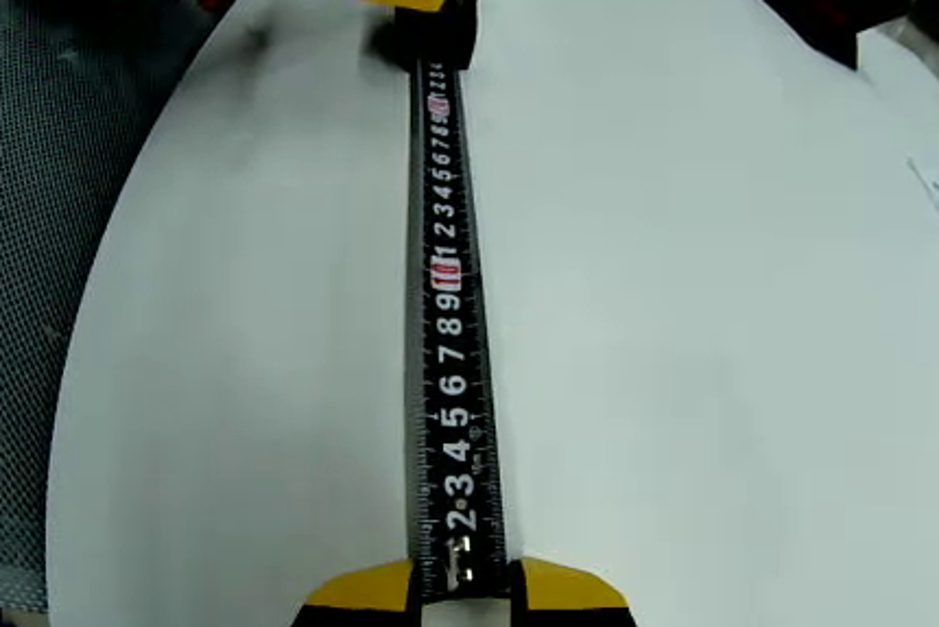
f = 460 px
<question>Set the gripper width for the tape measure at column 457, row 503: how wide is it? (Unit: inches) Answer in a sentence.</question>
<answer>For the tape measure at column 457, row 503, the width is 0.9 in.</answer>
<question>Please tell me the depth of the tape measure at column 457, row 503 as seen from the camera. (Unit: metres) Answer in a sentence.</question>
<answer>From the lens, the tape measure at column 457, row 503 is about 0.112 m away.</answer>
